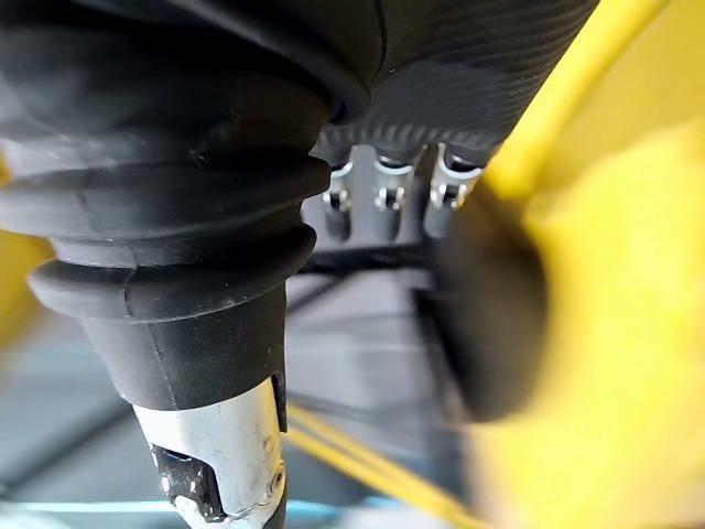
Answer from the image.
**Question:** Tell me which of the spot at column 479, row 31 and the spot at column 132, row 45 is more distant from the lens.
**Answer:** the spot at column 479, row 31

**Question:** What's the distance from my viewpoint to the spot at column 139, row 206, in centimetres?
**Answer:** 4.7 centimetres

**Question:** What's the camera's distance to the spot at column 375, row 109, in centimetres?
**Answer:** 7.9 centimetres

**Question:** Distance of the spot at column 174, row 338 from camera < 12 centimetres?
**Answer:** yes

